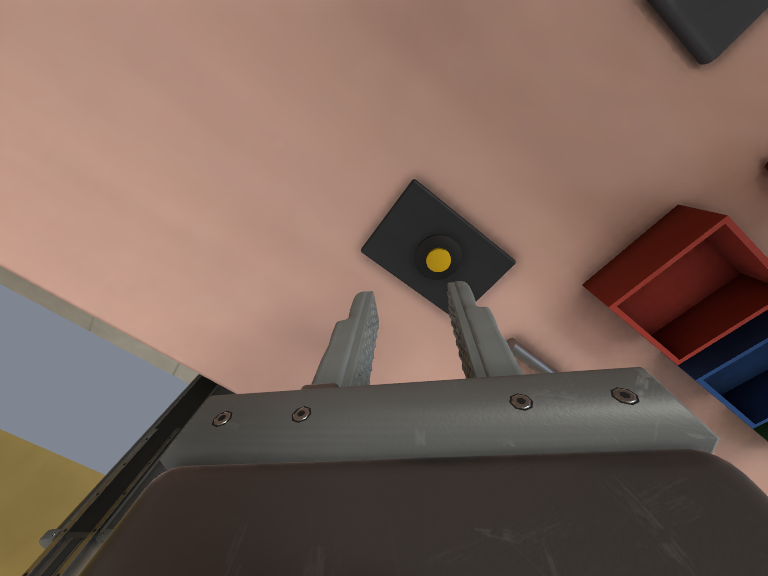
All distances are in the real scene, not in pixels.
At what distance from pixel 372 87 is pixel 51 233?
0.855 feet

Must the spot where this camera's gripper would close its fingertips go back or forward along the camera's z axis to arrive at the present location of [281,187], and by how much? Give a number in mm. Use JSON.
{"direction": "forward", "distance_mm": 34}

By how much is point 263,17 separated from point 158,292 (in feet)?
0.675

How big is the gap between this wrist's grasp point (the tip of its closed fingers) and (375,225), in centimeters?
6.8

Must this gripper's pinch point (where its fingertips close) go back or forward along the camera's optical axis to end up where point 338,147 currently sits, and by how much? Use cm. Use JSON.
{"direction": "forward", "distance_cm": 2.1}

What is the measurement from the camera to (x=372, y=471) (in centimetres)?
5.5

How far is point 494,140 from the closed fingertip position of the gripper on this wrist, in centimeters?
10.9

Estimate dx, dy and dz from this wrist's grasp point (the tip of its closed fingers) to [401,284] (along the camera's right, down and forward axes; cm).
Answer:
(-0.2, -1.1, 5.8)

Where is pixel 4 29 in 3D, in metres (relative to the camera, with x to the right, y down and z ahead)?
(-0.217, -0.148, 0.170)

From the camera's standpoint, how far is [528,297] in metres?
0.218

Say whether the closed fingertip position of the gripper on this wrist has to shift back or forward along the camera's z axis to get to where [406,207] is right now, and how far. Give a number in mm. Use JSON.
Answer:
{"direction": "forward", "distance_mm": 28}

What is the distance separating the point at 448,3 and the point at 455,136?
0.061 m

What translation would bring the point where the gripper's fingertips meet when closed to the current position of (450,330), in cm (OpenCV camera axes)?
(3.7, 2.6, 7.2)

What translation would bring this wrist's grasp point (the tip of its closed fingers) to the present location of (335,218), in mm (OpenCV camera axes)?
(-48, -55, 41)

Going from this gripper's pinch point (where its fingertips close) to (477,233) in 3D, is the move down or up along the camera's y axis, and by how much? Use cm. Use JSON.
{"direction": "up", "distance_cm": 4.4}

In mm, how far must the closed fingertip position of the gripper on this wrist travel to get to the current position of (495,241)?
82

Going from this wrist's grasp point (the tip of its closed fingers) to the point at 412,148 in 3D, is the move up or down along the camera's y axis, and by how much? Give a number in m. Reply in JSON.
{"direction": "up", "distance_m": 0.093}

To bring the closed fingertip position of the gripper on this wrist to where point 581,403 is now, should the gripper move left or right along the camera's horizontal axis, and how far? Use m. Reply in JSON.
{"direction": "right", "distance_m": 0.026}

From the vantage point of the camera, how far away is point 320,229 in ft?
0.681

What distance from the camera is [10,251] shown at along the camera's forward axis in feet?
0.767
